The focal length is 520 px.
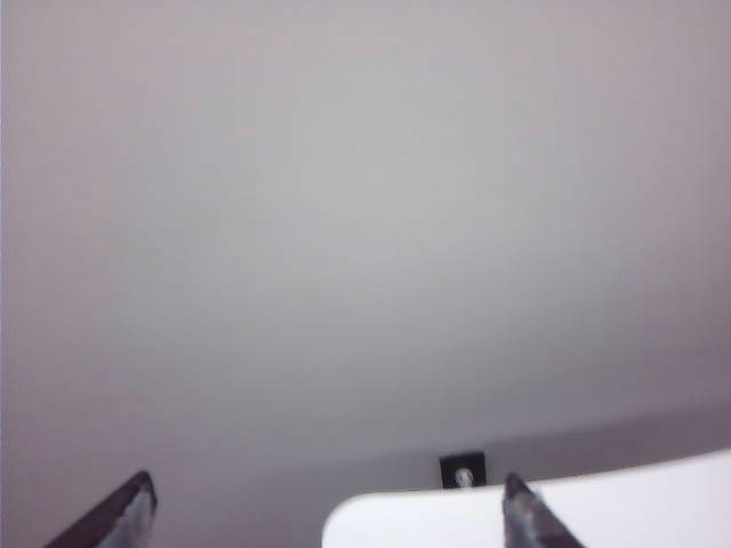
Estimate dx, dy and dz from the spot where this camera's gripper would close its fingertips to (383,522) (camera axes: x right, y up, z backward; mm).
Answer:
(18, -223, -456)

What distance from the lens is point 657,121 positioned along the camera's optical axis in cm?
76.8

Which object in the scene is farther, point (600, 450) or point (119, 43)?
point (600, 450)

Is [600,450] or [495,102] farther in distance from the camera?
[600,450]

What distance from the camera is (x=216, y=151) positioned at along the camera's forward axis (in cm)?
77.3

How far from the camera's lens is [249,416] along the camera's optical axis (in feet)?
3.090

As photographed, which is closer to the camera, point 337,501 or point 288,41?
point 288,41

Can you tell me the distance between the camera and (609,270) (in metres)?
0.854

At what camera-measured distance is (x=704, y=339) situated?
0.912 metres

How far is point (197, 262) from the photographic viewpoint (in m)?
0.831

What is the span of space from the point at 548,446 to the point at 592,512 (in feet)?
1.650

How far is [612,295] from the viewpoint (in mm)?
872

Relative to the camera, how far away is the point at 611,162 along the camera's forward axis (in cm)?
78.8

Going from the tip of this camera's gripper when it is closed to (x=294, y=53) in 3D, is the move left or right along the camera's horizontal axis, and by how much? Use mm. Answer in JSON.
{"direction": "left", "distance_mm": 103}

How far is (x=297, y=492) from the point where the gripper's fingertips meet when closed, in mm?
1009

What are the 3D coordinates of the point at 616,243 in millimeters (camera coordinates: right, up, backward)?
(388, 51, -838)

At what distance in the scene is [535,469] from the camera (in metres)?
1.031

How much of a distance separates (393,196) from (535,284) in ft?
0.923

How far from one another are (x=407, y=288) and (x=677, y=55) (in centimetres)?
51.5

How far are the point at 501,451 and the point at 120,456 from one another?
28.17 inches

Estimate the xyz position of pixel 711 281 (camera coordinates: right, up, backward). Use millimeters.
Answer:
(560, -10, -870)

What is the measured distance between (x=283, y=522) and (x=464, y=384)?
1.539ft

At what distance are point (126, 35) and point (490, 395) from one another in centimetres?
81.3

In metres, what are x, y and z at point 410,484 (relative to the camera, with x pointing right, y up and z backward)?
(0.070, -0.416, -1.033)

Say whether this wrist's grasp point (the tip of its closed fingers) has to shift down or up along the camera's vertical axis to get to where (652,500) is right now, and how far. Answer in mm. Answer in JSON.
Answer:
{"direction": "down", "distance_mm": 189}
